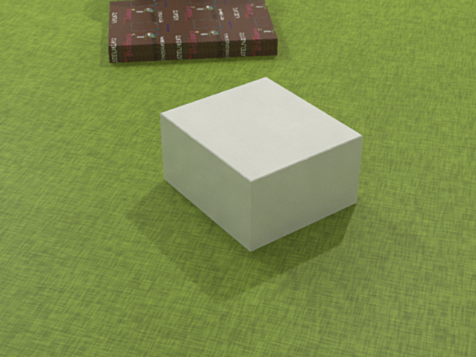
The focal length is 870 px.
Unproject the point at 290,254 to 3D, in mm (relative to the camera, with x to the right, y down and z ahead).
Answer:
(41, 59, 672)

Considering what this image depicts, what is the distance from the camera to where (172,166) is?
735mm

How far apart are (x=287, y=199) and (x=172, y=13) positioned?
41.6cm

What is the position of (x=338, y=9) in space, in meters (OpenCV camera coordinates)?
(0.125, -0.209, 1.072)

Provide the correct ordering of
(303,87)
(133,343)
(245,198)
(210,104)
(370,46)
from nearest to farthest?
1. (133,343)
2. (245,198)
3. (210,104)
4. (303,87)
5. (370,46)

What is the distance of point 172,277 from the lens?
650 mm

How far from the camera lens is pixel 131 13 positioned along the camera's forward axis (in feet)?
3.315

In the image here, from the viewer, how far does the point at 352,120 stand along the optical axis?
2.768 feet

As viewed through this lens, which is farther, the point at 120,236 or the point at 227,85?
the point at 227,85

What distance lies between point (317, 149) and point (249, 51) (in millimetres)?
311

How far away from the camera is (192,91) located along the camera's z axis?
0.894m

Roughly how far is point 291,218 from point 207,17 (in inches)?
15.42

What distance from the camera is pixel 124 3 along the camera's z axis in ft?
3.400

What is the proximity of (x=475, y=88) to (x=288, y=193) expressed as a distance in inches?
12.91

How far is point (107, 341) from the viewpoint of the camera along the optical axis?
0.593m

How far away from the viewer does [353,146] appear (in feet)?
2.267

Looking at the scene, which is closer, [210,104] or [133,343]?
[133,343]
